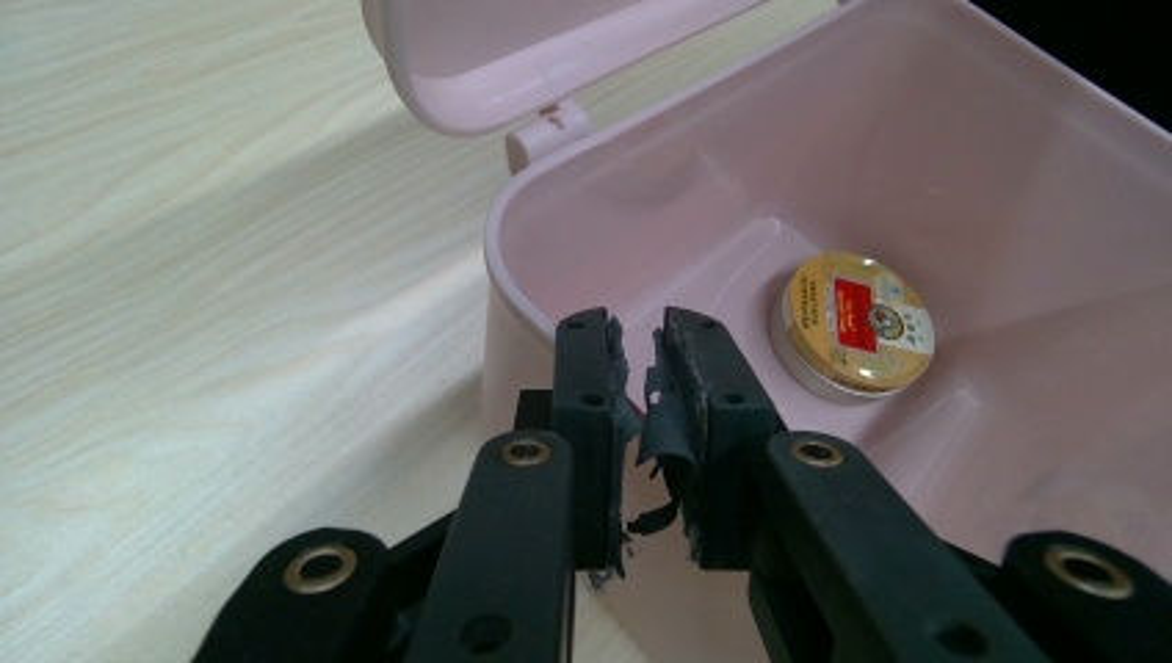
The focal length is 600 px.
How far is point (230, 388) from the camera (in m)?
0.224
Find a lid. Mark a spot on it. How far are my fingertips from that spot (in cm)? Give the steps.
Where the fingertips would meet: pixel (636, 371), depth ≈ 11.4 cm
Lid: pixel (847, 316), depth ≈ 26.5 cm
Ahead = object depth - fingertip depth = 26.5 - 11.4 = 15.1 cm
Right of the fingertips ≈ 10.6 cm
Down from the fingertips ≈ -1.4 cm
Distance = √(ahead² + right² + down²) = √(15.1² + 10.6² + (-1.4)²) = 18.5 cm
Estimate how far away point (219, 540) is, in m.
0.198
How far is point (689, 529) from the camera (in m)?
0.083
